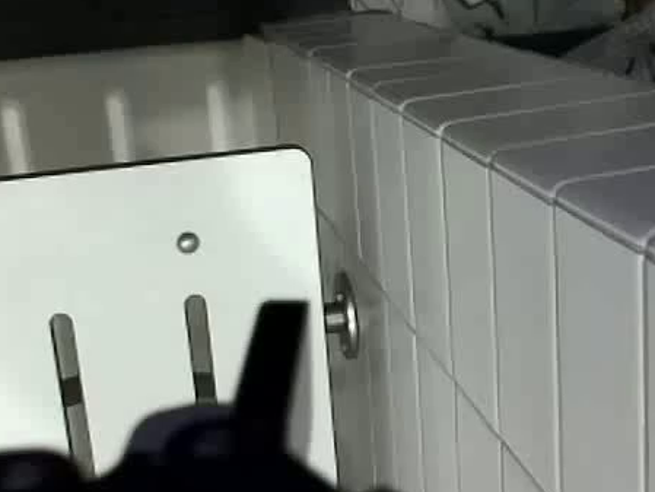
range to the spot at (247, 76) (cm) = 118
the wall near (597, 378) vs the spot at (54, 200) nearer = wall near (597, 378)
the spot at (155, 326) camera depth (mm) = 738
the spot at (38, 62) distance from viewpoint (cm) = 113
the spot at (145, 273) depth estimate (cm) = 73
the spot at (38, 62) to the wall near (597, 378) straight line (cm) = 87
